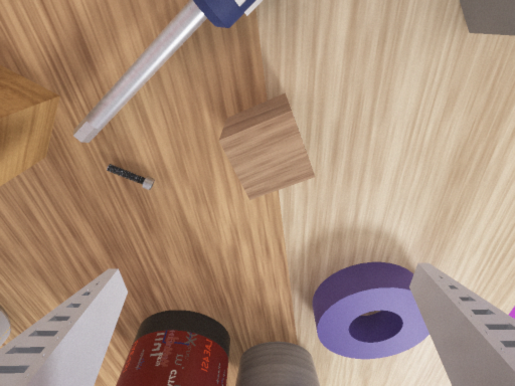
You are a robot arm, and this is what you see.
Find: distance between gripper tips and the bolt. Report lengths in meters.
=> Approximately 0.080 m.
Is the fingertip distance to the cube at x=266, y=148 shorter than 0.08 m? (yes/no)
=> Yes.
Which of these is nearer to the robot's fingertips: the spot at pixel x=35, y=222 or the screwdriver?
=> The answer is the screwdriver.
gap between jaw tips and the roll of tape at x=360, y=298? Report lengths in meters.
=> About 0.079 m from the roll of tape.
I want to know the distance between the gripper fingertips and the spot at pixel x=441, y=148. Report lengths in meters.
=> It's 0.100 m.
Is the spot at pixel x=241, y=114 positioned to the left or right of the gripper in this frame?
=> I'd say left.
